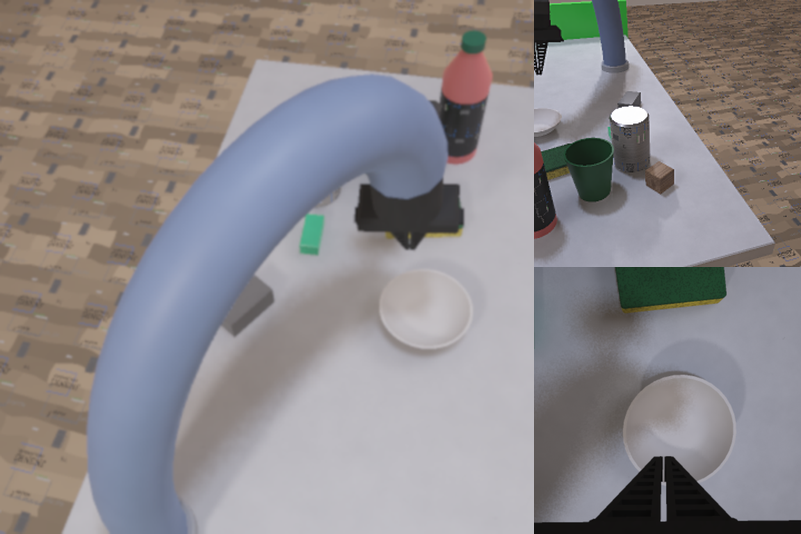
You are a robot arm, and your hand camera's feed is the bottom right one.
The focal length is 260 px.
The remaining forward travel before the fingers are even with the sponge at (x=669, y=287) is 12.9 centimeters.
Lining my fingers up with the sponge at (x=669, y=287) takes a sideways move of 0.6 centimeters right.
